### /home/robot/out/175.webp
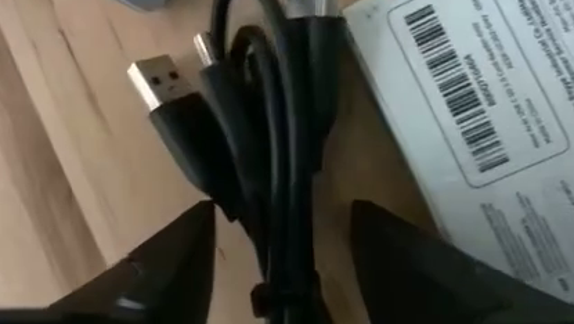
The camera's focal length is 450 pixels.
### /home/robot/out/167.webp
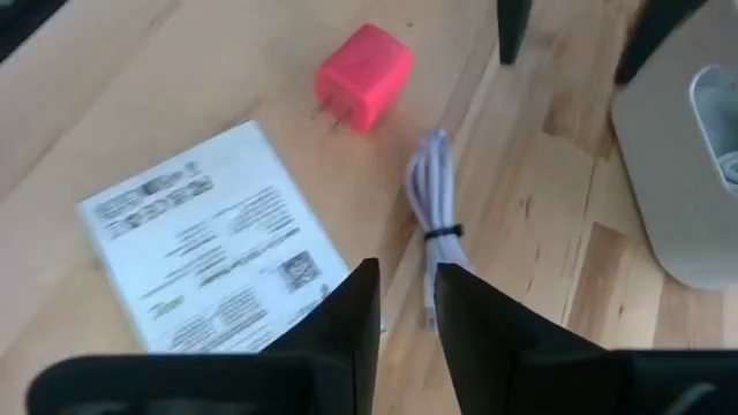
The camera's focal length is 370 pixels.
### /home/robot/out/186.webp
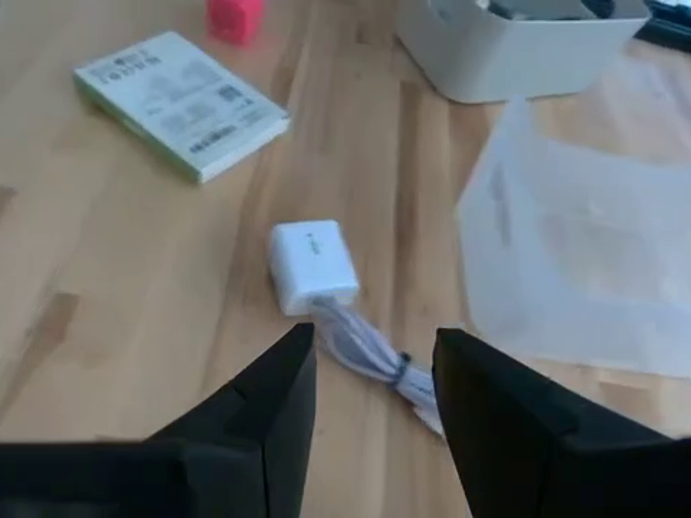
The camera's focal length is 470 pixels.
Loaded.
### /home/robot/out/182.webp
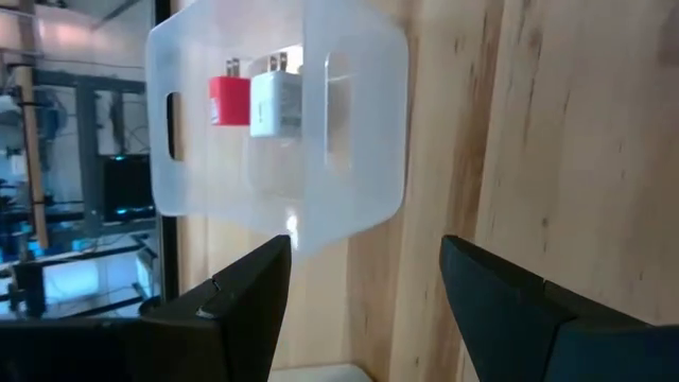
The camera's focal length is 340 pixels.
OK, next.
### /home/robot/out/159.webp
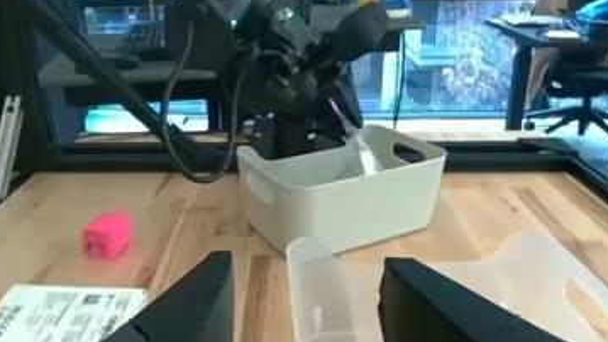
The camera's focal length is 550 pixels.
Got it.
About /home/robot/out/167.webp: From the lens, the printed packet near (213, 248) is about 0.153 meters away.
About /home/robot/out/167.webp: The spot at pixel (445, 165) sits 0.183 meters from the camera.
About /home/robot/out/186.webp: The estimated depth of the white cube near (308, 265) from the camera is 0.247 meters.
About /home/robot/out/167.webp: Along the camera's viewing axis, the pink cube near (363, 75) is 0.172 meters out.
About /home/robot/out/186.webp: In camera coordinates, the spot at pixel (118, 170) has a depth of 0.283 meters.
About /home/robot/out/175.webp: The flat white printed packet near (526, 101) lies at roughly 0.089 meters from the camera.
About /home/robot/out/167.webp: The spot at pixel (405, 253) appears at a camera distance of 0.180 meters.
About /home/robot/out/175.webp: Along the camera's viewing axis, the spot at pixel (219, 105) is 0.095 meters out.
